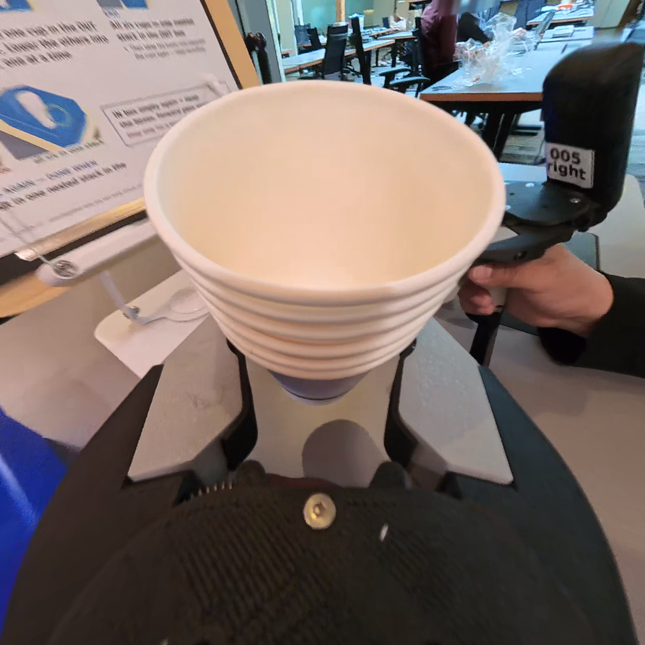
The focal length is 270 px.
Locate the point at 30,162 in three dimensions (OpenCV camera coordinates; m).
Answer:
(-0.202, -0.110, 0.186)

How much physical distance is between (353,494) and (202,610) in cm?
2.8

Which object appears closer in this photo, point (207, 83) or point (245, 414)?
point (245, 414)

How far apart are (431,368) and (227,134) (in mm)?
99

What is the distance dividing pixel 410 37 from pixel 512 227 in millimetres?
6061

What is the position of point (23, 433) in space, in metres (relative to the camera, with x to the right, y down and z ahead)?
(-0.251, 0.093, 0.227)

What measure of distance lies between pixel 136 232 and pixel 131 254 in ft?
0.072

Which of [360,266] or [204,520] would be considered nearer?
[204,520]

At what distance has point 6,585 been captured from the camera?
19.2 centimetres

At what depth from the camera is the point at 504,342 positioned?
0.972 feet

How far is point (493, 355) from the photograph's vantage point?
0.941 feet

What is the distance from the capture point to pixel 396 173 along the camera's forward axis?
0.098 m

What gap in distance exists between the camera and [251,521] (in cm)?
4.8

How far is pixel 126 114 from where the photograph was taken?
220 millimetres

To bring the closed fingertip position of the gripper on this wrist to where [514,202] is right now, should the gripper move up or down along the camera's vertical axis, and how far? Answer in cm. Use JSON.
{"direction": "up", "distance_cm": 7.9}

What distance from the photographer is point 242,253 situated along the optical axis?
0.107m

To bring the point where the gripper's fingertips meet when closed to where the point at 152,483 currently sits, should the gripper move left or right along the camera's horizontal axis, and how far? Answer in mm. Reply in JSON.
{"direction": "left", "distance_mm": 36}

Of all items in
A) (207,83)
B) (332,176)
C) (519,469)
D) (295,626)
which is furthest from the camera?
(207,83)

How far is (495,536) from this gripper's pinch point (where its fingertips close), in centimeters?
12.1

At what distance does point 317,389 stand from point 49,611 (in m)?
0.078

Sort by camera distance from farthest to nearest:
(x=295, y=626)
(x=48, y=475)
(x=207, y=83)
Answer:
(x=207, y=83)
(x=48, y=475)
(x=295, y=626)

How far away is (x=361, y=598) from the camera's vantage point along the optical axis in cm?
4.0

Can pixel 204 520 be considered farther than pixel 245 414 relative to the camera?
No

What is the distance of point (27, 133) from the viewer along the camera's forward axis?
0.604 feet

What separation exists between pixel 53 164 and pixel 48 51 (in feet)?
0.244

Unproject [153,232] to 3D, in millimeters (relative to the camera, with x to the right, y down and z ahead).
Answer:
(-140, -74, 224)

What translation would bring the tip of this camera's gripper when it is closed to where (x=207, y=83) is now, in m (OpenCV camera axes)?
(-0.111, -0.215, 0.108)
